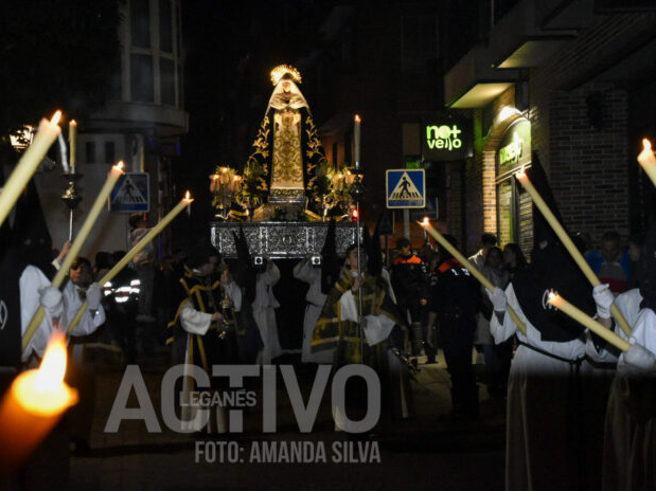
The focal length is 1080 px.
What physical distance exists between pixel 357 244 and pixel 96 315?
362 centimetres

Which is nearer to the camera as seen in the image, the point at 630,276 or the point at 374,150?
the point at 630,276

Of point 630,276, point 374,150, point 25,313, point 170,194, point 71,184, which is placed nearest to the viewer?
point 25,313

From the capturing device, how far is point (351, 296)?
11094mm

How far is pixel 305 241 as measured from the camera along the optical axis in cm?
1683

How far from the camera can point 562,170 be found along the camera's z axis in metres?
17.1

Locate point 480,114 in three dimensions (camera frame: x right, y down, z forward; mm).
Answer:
(3254, -2791, 23111)

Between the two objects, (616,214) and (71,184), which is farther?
(616,214)

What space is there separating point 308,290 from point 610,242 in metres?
5.07

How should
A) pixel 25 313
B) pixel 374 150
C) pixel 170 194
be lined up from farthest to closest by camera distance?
pixel 170 194
pixel 374 150
pixel 25 313

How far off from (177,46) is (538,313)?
2677 cm

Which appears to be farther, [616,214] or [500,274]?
[616,214]

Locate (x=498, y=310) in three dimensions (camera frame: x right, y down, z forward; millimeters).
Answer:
(1165, 445, 7403)

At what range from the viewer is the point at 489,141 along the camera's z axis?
21923 millimetres

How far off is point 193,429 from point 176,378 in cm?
61

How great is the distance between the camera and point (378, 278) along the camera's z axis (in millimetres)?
11360

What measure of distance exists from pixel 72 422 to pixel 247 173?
27.6ft

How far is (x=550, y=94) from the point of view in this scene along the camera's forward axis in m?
17.4

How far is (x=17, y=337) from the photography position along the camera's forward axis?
5.22 metres

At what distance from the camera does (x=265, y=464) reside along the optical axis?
376 inches

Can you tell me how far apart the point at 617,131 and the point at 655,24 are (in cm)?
406

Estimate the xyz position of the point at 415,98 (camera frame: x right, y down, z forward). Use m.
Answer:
(2.99, -4.99, 36.85)

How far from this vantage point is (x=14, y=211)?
284 inches
